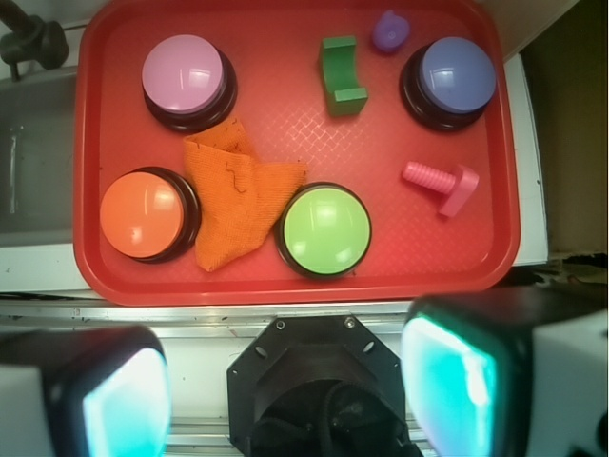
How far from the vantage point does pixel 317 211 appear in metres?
0.26

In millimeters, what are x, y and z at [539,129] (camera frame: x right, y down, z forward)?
(259, -107, 304)

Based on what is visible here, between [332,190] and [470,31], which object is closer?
[332,190]

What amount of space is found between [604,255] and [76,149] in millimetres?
489

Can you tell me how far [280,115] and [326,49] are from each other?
71 millimetres

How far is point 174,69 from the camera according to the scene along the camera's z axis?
0.873 feet

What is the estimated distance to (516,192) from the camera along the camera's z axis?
282 millimetres

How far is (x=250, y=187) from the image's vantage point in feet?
0.85

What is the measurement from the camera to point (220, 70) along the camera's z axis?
0.879 ft

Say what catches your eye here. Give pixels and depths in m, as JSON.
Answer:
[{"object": "pink bolt", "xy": [440, 182], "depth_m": 0.277}, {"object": "red tray", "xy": [285, 276], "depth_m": 0.290}, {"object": "purple-topped button", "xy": [449, 82], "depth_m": 0.266}]

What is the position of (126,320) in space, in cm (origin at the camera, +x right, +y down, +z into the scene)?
(-15.3, 8.2, 28.7)

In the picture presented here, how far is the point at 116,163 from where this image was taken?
11.54 inches

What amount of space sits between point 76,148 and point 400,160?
30.4 cm

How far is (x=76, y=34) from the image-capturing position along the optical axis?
30.0cm

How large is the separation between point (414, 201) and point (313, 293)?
129 mm

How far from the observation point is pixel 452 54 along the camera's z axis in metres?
0.27
